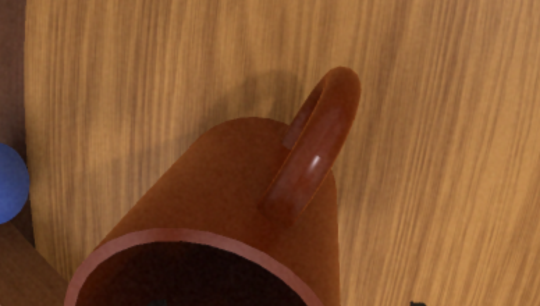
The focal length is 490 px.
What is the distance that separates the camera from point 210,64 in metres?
0.20

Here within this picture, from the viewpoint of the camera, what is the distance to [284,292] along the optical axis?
18.7 cm

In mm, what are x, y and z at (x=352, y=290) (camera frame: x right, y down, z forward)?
(38, 63, 218)

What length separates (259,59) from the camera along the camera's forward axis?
19.3 centimetres

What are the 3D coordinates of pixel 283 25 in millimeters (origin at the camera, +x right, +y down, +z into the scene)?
(5, -50, 188)

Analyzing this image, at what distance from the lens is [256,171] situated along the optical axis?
5.44 inches

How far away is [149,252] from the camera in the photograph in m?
0.17

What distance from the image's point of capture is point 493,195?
0.646 ft

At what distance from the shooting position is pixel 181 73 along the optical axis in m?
0.20

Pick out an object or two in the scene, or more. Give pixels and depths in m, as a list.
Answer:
- mug (220, 302): 0.185 m

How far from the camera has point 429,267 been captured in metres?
0.21
